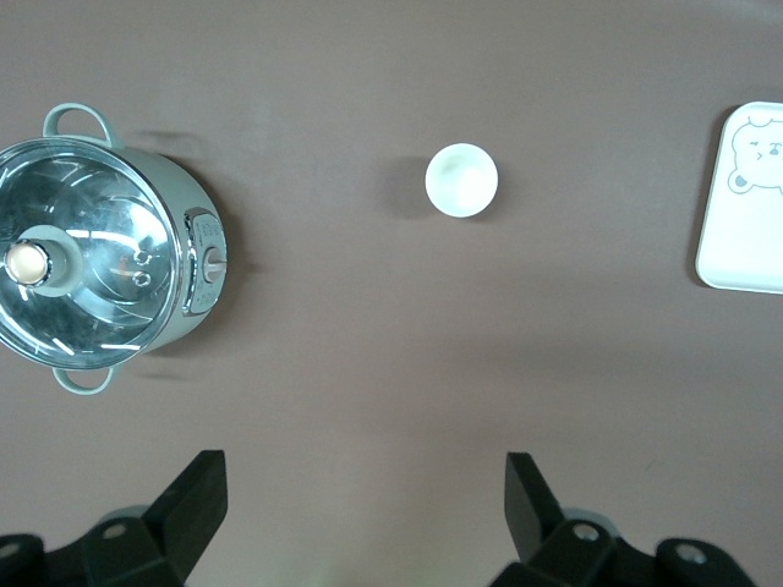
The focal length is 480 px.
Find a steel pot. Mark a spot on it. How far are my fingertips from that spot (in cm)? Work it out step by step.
Where the fingertips would meet: at (365, 477), depth ≈ 16.4 cm
Steel pot: at (113, 239), depth ≈ 56.2 cm
Ahead = object depth − fingertip depth = 56.2 − 16.4 = 39.8 cm
Right of the fingertips ≈ -32.6 cm
Down from the fingertips ≈ -13.4 cm
Total distance = √(ahead² + right² + down²) = √(39.8² + (-32.6)² + (-13.4)²) = 53.2 cm
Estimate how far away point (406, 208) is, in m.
0.59
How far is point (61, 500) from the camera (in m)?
0.69
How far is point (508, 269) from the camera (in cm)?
60.3
